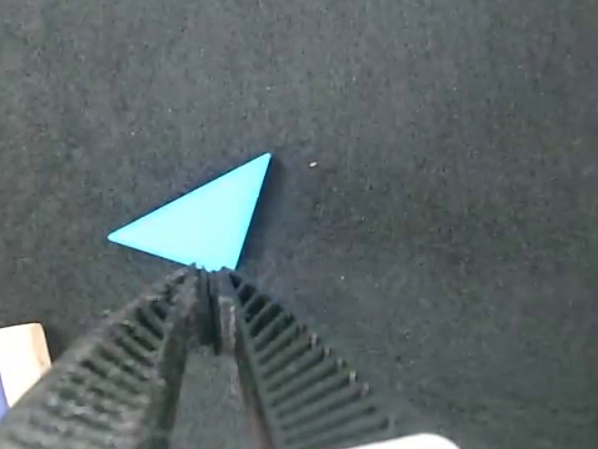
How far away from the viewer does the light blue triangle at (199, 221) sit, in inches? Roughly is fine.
About 6 in
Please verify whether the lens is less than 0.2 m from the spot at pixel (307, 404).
Yes
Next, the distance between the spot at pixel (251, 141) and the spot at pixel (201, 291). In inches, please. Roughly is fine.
About 2 in
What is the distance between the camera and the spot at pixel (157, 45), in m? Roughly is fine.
About 0.15 m
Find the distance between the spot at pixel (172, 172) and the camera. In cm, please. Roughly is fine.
About 15 cm
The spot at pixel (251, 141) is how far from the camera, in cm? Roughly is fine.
About 15 cm
